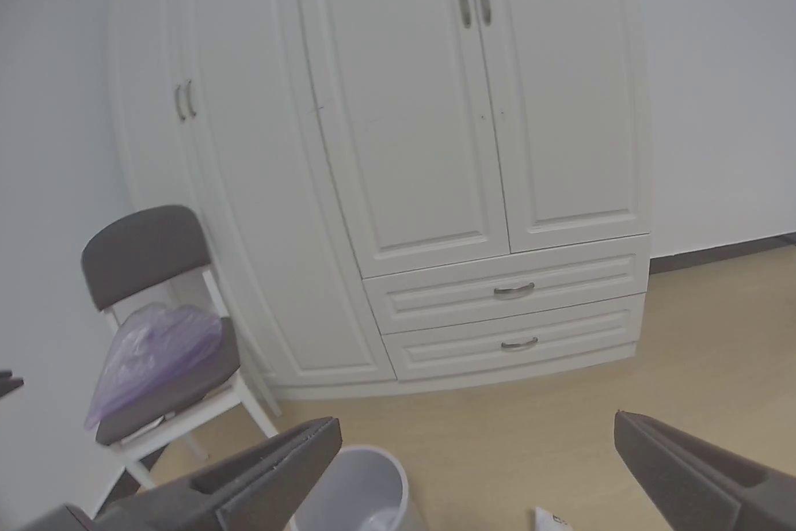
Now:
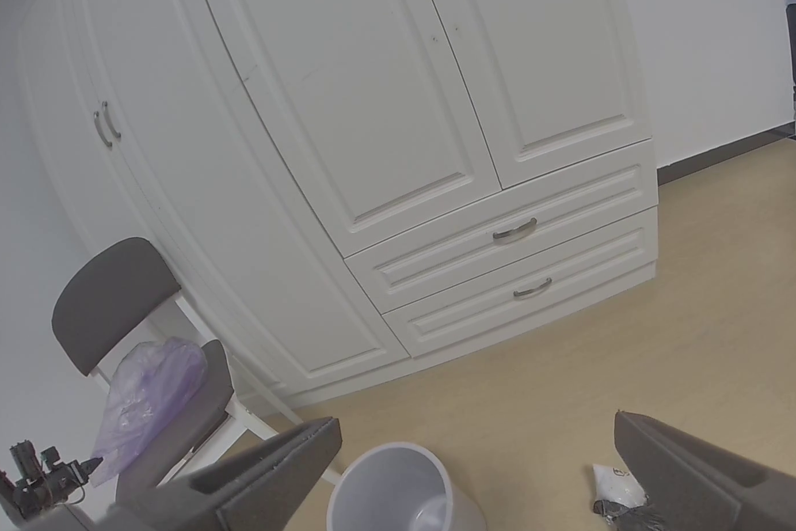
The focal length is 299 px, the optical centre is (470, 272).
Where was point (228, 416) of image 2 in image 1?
[225, 390]
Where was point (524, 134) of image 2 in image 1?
[538, 211]
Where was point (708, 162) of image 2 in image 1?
[710, 258]
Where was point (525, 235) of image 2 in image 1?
[522, 295]
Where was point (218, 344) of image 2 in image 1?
[229, 321]
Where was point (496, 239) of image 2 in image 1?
[497, 294]
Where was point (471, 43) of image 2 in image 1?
[511, 127]
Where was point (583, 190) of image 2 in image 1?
[580, 267]
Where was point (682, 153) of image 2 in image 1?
[681, 248]
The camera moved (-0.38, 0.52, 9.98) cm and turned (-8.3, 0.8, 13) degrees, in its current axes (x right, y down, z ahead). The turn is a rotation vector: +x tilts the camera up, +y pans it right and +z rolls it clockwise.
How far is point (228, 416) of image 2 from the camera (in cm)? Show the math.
Match in image 1: (225, 390)
Lens distortion: too large to triangulate
Depth ≈ 43.5 cm
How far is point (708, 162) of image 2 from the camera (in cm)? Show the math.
Match in image 1: (710, 258)
Lens distortion: too large to triangulate
Depth ≈ 125.9 cm
